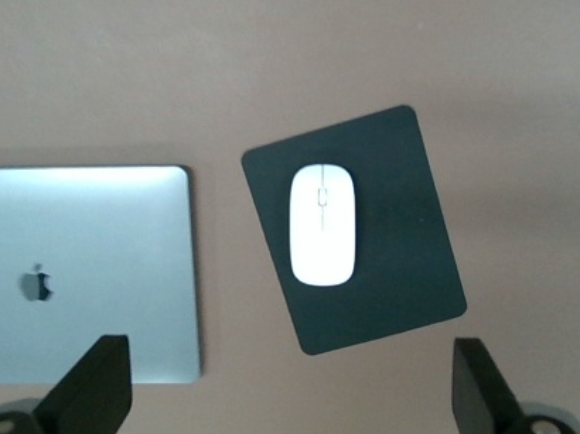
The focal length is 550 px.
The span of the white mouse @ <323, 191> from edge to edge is 5.7 centimeters.
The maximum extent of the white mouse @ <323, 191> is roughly 11.2 centimeters.
